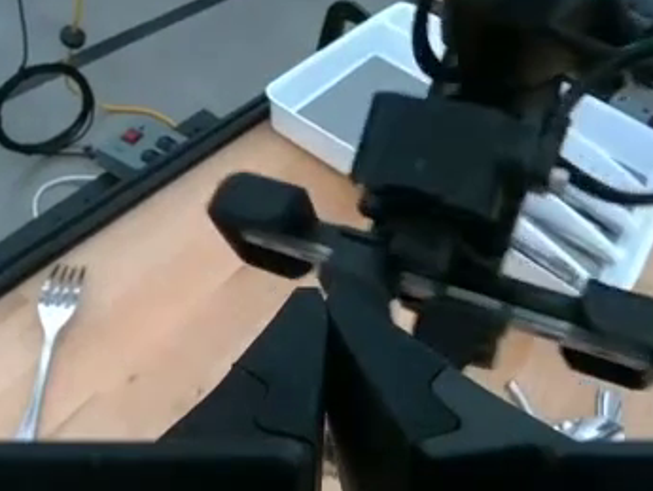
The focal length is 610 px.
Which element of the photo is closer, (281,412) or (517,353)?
(281,412)

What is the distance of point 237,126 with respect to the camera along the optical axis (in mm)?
630

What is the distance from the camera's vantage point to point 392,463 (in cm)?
7.1

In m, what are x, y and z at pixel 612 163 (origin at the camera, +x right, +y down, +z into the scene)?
(0.316, -0.092, 0.711)

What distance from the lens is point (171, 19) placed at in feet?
7.329

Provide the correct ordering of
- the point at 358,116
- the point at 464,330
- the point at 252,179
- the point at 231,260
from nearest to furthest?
1. the point at 464,330
2. the point at 252,179
3. the point at 231,260
4. the point at 358,116

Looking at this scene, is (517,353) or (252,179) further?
(517,353)

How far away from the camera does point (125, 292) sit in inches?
19.36

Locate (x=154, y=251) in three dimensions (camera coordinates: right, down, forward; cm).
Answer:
(-15.1, 0.5, 52.4)

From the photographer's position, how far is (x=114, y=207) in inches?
20.93

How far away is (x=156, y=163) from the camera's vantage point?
568mm

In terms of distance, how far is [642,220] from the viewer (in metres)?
0.659

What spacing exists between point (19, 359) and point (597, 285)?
39.2 centimetres

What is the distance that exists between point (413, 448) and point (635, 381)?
21.4 centimetres

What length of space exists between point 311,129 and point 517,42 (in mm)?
401

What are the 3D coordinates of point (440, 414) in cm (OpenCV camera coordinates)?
(1.2, 1.7, 6.6)

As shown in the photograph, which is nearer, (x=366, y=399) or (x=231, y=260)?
(x=366, y=399)

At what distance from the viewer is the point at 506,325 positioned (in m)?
0.236

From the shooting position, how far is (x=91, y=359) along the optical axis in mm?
450

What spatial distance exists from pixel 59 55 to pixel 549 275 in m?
1.914

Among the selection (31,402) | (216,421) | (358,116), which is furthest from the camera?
(358,116)

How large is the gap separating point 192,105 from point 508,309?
6.093 feet

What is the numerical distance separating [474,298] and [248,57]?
210.3 centimetres
